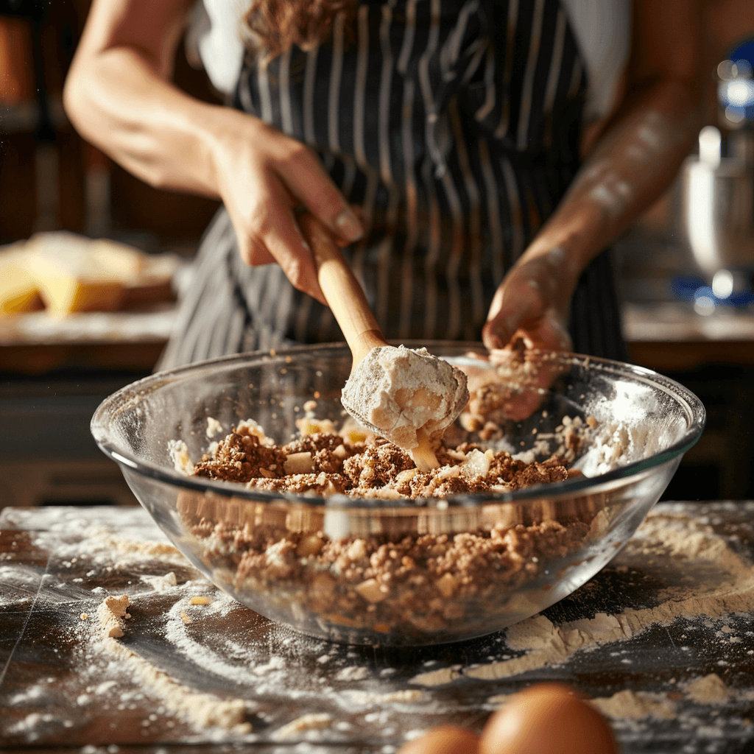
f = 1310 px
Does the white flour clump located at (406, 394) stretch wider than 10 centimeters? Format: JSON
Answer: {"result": false}
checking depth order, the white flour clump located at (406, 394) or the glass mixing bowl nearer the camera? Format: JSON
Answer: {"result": "glass mixing bowl"}
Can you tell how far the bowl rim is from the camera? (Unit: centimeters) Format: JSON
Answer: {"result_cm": 61}
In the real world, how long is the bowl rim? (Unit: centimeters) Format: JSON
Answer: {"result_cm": 30}
